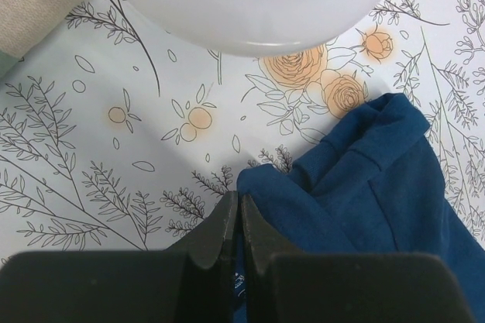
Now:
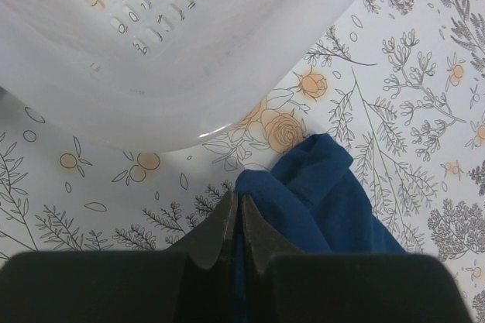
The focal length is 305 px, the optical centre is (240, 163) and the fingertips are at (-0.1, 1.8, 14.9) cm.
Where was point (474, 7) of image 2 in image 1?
out of view
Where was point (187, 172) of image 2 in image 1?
[240, 133]
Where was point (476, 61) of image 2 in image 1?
out of view
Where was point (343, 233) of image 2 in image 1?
[409, 208]
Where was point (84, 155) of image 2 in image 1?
[133, 109]
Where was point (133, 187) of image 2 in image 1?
[183, 146]
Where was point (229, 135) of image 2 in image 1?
[286, 96]
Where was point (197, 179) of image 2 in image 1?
[251, 142]
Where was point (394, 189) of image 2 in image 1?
[462, 166]
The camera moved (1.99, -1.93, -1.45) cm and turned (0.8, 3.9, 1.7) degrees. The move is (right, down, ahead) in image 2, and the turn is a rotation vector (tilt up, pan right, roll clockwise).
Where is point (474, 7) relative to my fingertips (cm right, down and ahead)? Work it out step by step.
Same point in image 1: out of view, so can't triangulate
Estimated depth ≈ 24.4 cm
Right of the camera ≈ 19.0 cm
Down from the camera ≈ -12.7 cm
From the fingertips = (right, down, depth) - fingertips = (19.0, -12.7, 24.4) - (-0.1, 1.8, 14.9) = (19.1, -14.5, 9.5) cm
If I closed now, would that point be between the fingertips? no
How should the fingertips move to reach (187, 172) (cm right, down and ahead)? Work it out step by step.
Same point in image 1: (240, 133)
Lens distortion: small
Without the rotation = (240, 133) rotated by (-0.8, -3.9, -1.7) degrees = (218, 138)
Disparity in y = 138 - 172 = -34 px
Pixels from centre = 138 - 163 = -25 px
Depth = (focal length * move down - pixels from centre * move ahead) / disparity = (305 * (-1.93) - (-25) * (-1.45)) / (-34) = (-588.65 - 36.25) / (-34) = -624.9 / (-34) = 18.4 cm
Right of the camera = (x - centre x) * depth / focal length = (187 - 240) * 18.4 / 305 = -3.2 cm
Down from the camera = (y - centre y) * depth / focal length = (172 - 163) * 18.4 / 305 = 0.5 cm
From the fingertips = (right, down, depth) - fingertips = (-3.2, 0.5, 18.4) - (-0.1, 1.8, 14.9) = (-3.1, -1.3, 3.5) cm
If I closed now, would that point be between the fingertips? no
